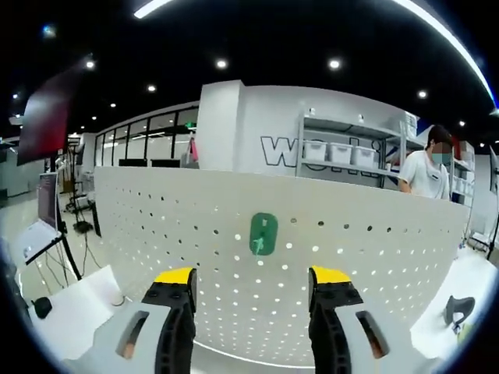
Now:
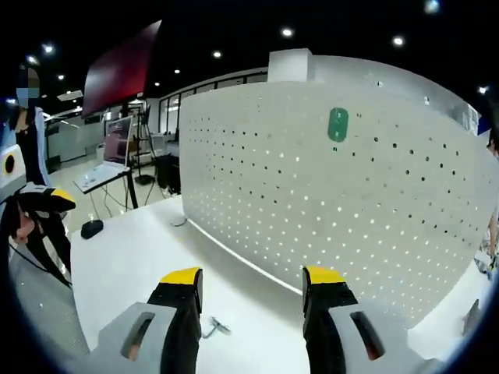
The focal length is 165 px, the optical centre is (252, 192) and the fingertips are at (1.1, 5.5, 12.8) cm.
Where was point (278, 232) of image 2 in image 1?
[229, 314]
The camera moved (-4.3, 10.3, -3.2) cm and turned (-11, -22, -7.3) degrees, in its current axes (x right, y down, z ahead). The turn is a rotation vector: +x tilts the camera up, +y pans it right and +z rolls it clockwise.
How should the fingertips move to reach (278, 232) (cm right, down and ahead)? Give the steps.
Same point in image 1: (229, 314)
Lens distortion: too large to triangulate
Depth by eye: about 28.1 cm
Right of the camera: about 4.7 cm
Down from the camera: about 7.0 cm
From the fingertips = (right, down, depth) - fingertips = (4.7, 7.0, 28.1) - (1.1, 5.5, 12.8) = (3.6, 1.5, 15.3) cm
Between the fingers? no
